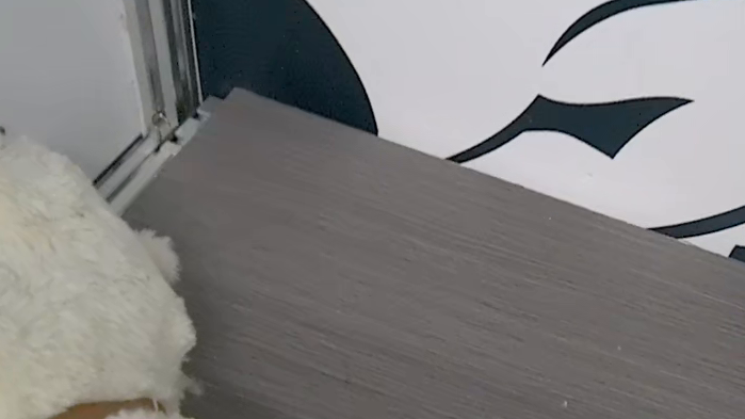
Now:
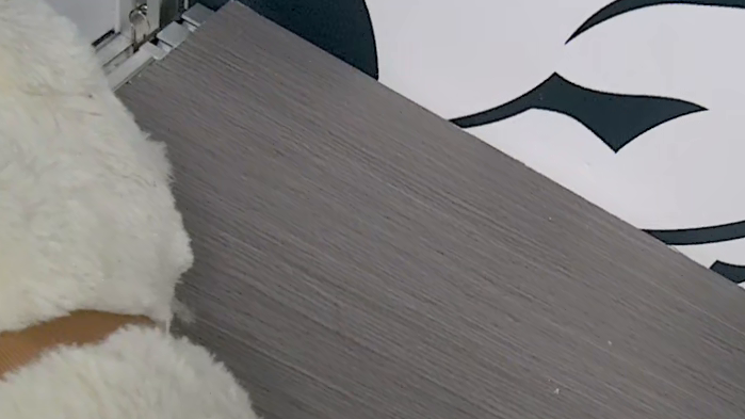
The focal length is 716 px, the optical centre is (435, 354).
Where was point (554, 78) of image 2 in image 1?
[538, 100]
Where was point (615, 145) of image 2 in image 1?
[610, 152]
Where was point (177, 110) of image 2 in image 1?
[191, 200]
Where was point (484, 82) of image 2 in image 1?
[473, 117]
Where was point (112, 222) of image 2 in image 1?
[104, 322]
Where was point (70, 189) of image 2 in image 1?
[63, 301]
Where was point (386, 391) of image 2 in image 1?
out of view
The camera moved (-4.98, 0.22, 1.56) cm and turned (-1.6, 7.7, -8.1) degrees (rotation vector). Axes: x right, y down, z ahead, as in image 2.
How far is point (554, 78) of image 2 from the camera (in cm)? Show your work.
Same point in image 1: (538, 100)
Lens distortion: small, but non-square pixels can throw off triangulation
Depth by eye ~ 46.2 cm
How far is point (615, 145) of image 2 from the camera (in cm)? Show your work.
Same point in image 1: (610, 152)
Lens distortion: small, but non-square pixels can throw off triangulation
Depth by eye ~ 47.8 cm
